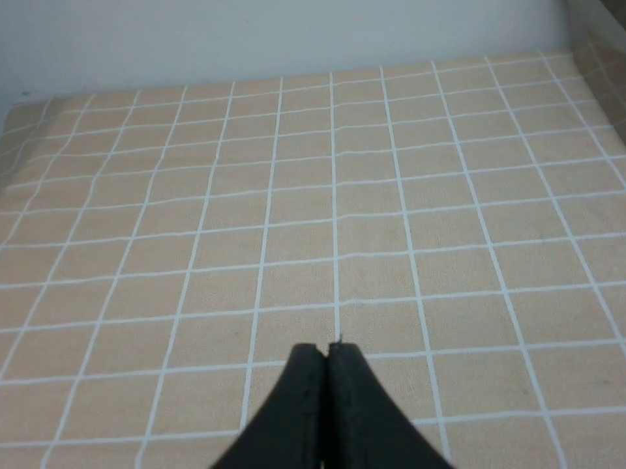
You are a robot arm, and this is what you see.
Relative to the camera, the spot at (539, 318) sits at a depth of 31.6 cm.
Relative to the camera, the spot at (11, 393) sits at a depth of 32.3 cm.
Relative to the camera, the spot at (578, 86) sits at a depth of 49.1 cm.
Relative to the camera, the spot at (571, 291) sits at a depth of 32.8 cm.
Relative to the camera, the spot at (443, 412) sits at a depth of 28.1 cm.
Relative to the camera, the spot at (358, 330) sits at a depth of 32.6 cm.
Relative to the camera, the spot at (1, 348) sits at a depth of 35.0 cm.
